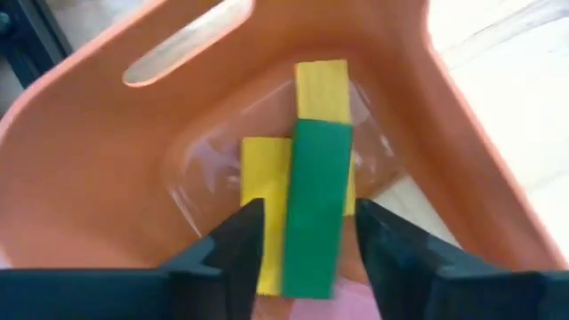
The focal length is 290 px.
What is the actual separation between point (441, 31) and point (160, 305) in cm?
17.3

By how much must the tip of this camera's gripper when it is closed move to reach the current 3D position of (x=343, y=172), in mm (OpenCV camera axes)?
(13, -15, 5)

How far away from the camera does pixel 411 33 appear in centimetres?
10.5

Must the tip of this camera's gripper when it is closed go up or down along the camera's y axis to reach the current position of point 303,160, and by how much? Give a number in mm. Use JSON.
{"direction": "up", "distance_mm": 20}

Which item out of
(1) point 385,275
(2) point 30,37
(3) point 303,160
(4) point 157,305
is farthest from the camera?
(2) point 30,37

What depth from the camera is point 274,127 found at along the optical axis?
0.502 ft

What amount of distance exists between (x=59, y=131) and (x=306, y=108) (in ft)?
0.285

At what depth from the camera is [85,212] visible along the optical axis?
11.0cm

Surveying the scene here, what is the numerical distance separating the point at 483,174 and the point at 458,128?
21mm

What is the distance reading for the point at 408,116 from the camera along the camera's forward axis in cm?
14.3

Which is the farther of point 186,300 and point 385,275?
point 385,275

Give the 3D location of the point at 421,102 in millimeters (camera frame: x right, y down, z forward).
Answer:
(59, -26, 125)

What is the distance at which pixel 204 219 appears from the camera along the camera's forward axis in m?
0.157

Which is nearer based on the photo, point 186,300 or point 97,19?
point 186,300

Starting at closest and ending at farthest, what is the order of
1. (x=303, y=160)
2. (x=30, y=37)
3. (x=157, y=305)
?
1. (x=157, y=305)
2. (x=303, y=160)
3. (x=30, y=37)

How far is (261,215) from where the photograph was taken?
0.092 meters

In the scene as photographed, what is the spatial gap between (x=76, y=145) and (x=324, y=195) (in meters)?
0.092

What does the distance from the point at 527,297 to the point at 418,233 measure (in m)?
0.036

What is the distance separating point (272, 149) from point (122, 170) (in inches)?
2.59

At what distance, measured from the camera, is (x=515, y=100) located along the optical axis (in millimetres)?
152

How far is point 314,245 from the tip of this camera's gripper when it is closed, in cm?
1.6

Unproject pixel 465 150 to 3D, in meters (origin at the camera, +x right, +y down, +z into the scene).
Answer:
(0.072, -0.005, 0.115)

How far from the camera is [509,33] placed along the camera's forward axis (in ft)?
0.488

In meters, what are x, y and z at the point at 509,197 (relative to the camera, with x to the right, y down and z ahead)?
(0.084, 0.013, 0.107)

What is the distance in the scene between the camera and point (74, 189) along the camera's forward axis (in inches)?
4.13

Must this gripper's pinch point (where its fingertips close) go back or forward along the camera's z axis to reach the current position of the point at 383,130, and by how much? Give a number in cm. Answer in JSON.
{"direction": "forward", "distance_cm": 4.5}

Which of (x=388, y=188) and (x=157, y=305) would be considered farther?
(x=388, y=188)
